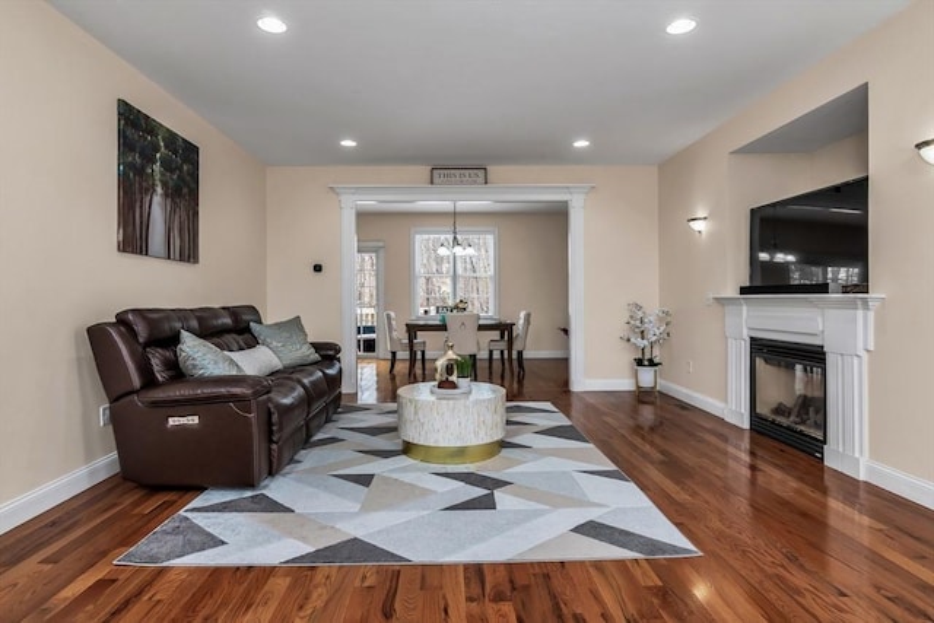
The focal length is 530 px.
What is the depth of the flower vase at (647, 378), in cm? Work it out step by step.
Opposite edges: (654, 363), (654, 394)
Real size: about 32.7 cm
Size in the image = 394 - 363 = 31 px
Depth = focal length * real size / size in the image = 530 * 32.7 / 31 = 559.1 cm
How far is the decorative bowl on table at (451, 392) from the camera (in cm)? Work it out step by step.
Opposite edges: (431, 392), (471, 391)
Real size: about 26.4 cm
Size in the image = sqrt((471 - 431)^2 + (392 - 391)^2) = 40 px
Depth = focal length * real size / size in the image = 530 * 26.4 / 40 = 349.8 cm
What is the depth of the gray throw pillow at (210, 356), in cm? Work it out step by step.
Opposite edges: (178, 342), (245, 374)
Real size: about 43.2 cm
Size in the image = sqrt((245 - 178)^2 + (374 - 342)^2) = 74 px
Depth = focal length * real size / size in the image = 530 * 43.2 / 74 = 309.4 cm
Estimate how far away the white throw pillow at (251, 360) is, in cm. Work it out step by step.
Opposite edges: (226, 351), (282, 367)
Real size: about 42.4 cm
Size in the image = sqrt((282 - 226)^2 + (367 - 351)^2) = 58 px
Depth = focal length * real size / size in the image = 530 * 42.4 / 58 = 387.4 cm
